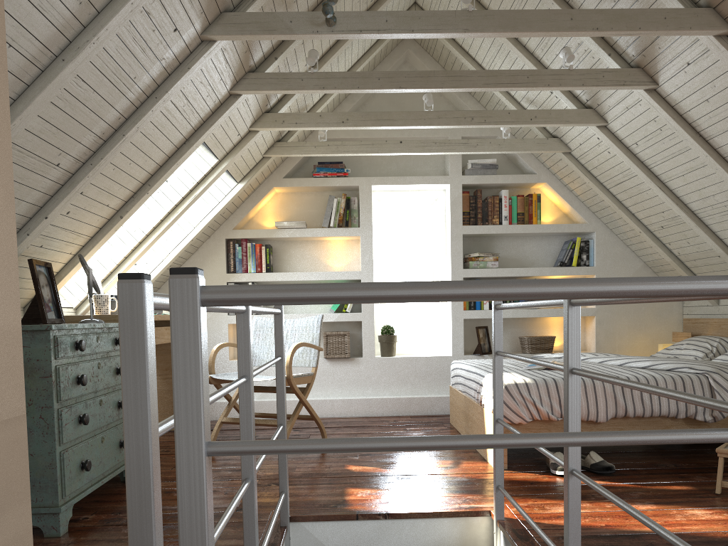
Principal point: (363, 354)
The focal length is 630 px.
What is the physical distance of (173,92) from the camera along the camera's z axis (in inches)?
99.6

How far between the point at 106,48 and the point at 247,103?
1346 mm

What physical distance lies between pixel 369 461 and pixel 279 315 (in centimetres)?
131

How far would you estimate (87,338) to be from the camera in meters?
2.50

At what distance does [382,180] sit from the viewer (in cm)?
479

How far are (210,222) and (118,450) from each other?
6.70ft

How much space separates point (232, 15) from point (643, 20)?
5.31 ft

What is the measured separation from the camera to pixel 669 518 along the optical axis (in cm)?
231

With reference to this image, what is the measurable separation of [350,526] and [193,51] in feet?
6.49

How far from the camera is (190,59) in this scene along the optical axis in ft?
8.16

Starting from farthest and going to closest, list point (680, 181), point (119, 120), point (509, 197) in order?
point (509, 197), point (680, 181), point (119, 120)

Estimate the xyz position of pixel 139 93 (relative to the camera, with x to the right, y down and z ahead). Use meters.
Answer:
(-0.87, -1.01, 2.42)

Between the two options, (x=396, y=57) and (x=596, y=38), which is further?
(x=396, y=57)

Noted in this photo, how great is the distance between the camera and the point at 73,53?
74.6 inches

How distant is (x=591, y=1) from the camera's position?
2.96 metres

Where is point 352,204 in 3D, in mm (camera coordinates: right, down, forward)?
(-90, -1155, 4820)

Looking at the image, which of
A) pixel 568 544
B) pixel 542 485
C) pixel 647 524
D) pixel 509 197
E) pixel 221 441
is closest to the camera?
pixel 221 441

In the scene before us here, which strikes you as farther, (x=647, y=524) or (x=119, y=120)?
(x=119, y=120)

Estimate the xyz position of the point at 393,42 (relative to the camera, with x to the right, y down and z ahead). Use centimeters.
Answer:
(22, -229, 459)

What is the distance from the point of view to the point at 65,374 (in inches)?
90.4

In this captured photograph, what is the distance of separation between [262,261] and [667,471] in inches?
125

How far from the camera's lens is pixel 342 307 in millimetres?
5042
